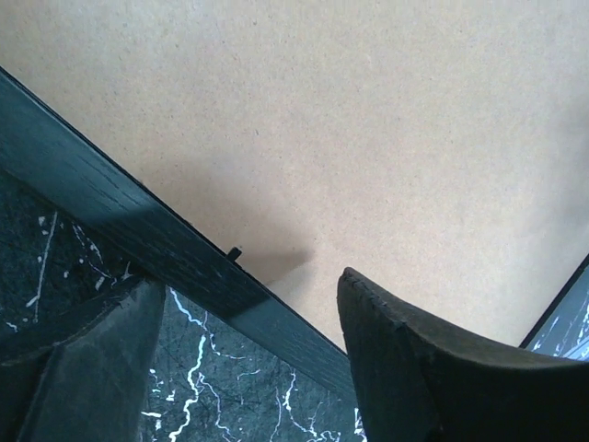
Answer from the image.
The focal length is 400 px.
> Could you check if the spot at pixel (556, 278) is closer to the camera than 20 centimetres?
no
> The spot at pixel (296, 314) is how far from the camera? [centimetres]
17.4 centimetres
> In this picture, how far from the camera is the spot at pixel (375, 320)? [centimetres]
10.7 centimetres
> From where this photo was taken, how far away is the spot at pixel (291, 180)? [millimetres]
145 millimetres
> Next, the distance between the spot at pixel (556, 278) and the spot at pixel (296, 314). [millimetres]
312 millimetres
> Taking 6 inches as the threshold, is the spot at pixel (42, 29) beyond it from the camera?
no
